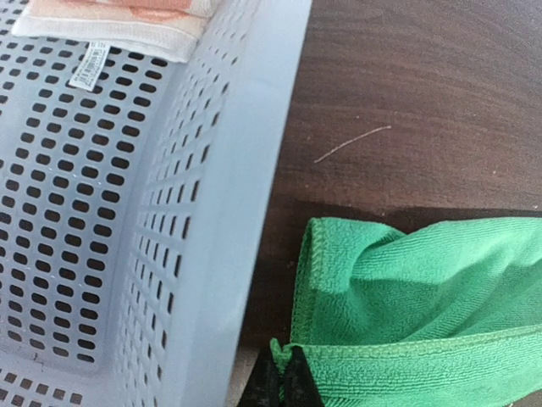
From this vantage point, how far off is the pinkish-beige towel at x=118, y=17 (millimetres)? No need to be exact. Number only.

129

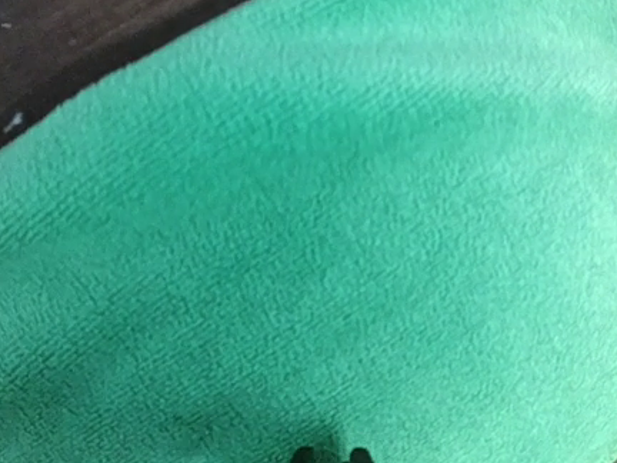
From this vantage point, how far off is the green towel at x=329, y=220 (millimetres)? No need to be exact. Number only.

96

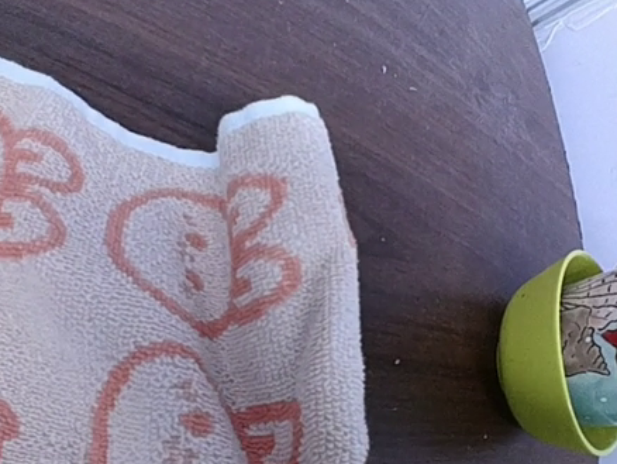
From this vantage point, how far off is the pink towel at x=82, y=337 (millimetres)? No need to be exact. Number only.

103

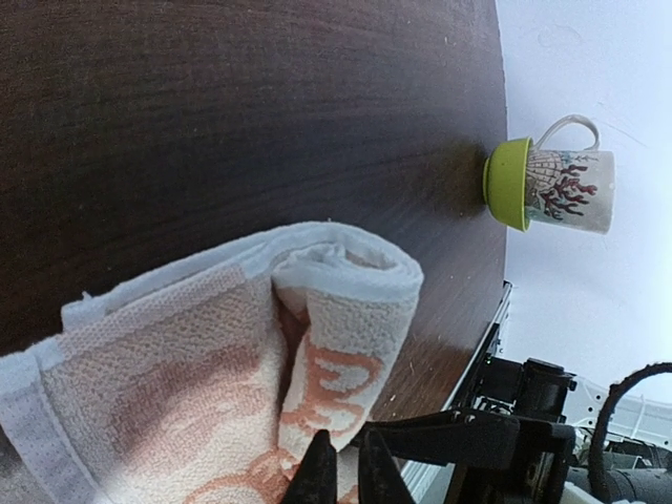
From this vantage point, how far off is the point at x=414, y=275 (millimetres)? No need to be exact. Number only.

110

